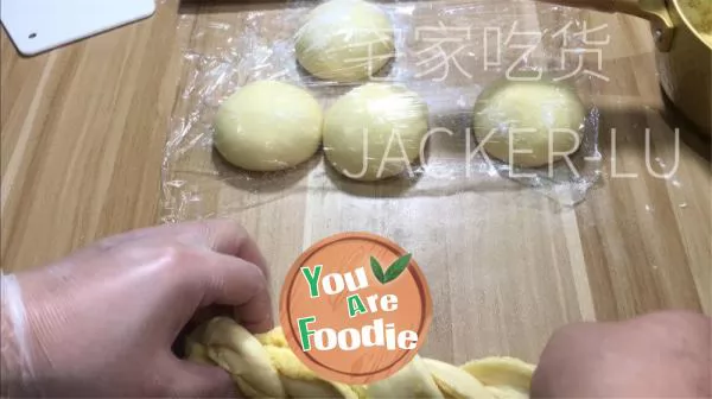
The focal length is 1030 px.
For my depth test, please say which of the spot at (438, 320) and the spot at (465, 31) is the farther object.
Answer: The spot at (465, 31).
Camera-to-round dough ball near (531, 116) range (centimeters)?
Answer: 73.8 centimetres.
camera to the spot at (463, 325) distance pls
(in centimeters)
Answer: 69.6 centimetres.
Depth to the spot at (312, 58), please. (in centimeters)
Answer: 79.7 centimetres.
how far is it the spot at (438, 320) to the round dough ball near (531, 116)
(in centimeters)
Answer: 16.2 centimetres.
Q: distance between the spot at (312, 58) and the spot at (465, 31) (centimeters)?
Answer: 12.9 centimetres.
